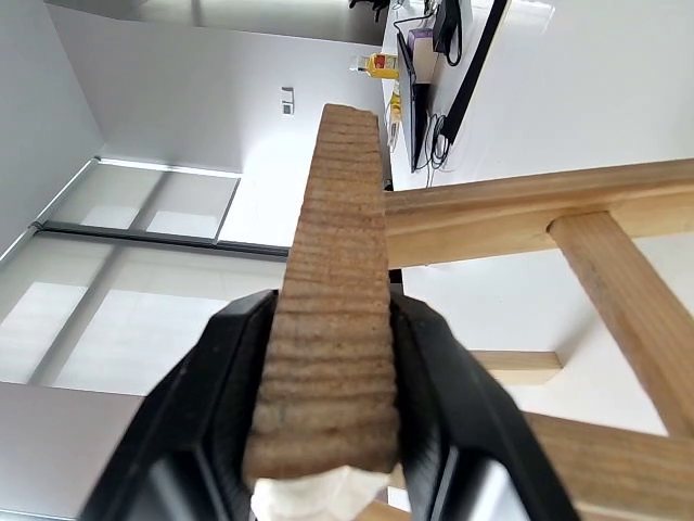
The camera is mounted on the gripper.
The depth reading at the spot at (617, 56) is two hundred fifty-seven millimetres.
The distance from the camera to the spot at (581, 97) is two hundred ninety-five millimetres.
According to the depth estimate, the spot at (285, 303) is eighty-one millimetres from the camera.
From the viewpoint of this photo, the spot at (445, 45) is six hundred seventy-nine millimetres away.
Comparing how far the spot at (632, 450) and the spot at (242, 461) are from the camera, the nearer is the spot at (242, 461).
